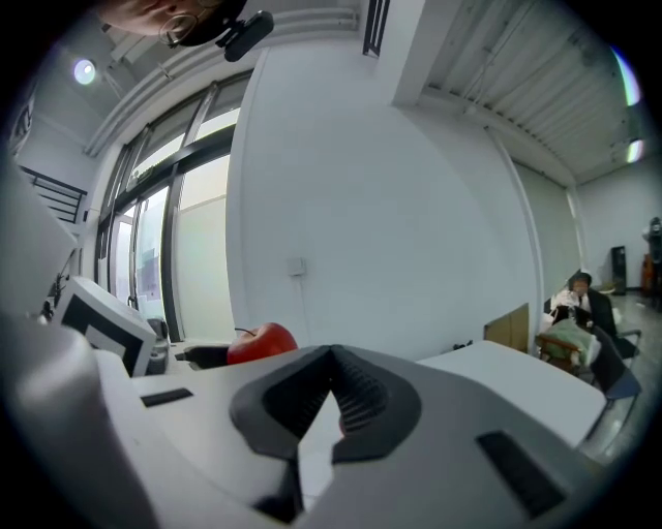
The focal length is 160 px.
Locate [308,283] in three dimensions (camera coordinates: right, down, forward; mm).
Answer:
(-114, 83, 728)

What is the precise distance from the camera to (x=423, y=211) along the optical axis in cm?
76.2

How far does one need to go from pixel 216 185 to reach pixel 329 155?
41.87 inches

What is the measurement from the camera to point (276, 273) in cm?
72.8

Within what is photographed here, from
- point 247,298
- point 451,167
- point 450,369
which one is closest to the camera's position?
point 450,369

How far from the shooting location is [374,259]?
0.739m

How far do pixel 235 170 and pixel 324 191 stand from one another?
0.563 metres

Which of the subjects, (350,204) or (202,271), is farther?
(202,271)

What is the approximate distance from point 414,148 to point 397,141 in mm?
116

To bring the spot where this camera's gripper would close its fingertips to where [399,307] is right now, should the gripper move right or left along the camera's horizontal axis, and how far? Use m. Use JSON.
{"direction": "right", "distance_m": 0.337}

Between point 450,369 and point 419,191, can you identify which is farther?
point 419,191

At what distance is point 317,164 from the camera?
76.5cm

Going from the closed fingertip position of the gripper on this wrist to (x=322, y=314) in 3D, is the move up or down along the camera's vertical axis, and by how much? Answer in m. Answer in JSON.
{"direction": "down", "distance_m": 0.177}

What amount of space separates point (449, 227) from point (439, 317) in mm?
507

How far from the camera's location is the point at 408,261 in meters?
0.741

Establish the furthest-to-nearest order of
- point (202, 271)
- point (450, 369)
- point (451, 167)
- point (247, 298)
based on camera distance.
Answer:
point (202, 271)
point (451, 167)
point (247, 298)
point (450, 369)

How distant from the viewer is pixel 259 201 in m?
0.746

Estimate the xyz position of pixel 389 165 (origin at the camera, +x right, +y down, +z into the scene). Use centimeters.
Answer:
(32.2, -57.4, 77.5)

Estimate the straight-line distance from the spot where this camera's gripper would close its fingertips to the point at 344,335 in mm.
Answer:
671

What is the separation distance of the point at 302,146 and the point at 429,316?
118.4 centimetres

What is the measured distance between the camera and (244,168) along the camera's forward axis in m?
0.756

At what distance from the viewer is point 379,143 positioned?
78.5cm

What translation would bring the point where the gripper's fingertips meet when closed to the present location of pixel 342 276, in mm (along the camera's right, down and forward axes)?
(54, -4, 625)

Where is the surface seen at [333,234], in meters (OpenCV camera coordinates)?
(0.003, -0.155, 0.743)

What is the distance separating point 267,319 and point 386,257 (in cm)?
65.9

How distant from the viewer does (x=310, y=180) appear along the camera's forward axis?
758 mm
